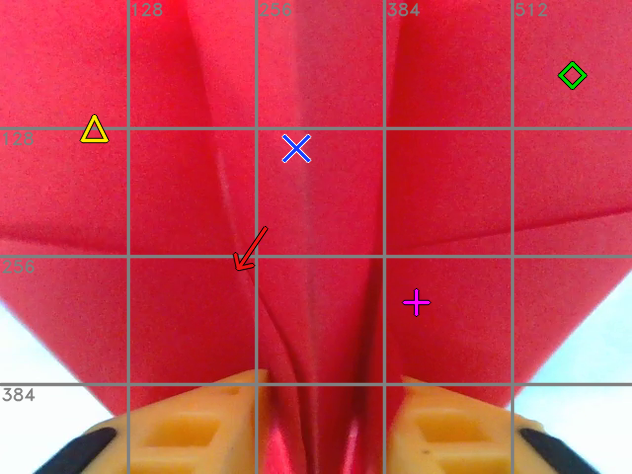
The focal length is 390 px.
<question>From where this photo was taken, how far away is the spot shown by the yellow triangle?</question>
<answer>2.9 inches</answer>
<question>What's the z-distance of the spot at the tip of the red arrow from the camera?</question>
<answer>3.2 inches</answer>
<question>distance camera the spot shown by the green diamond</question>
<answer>3.0 inches</answer>
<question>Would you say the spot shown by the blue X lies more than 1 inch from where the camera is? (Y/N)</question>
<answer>Y</answer>
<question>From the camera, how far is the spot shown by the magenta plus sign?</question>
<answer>3.3 inches</answer>
